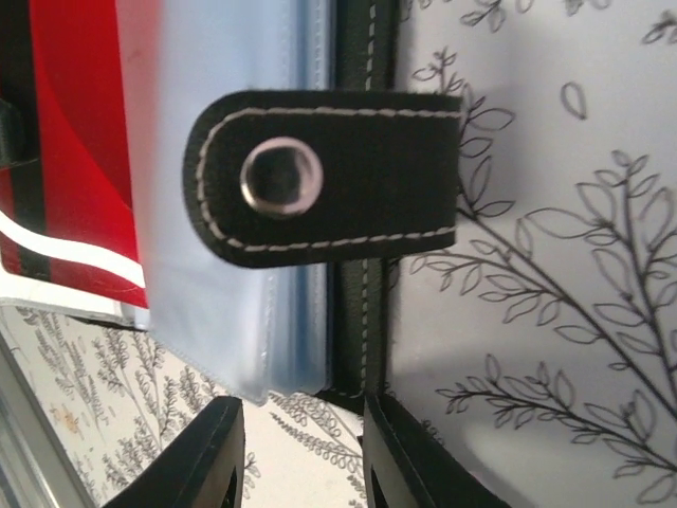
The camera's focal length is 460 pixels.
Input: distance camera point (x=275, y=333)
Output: About 0.092 m.
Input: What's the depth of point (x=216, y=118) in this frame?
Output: I'd estimate 0.055 m.
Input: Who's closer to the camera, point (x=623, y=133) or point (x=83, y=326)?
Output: Point (x=623, y=133), it seems.
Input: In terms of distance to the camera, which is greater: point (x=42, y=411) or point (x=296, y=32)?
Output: Probably point (x=42, y=411).
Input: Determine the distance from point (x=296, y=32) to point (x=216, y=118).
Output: Roughly 0.036 m in a straight line.
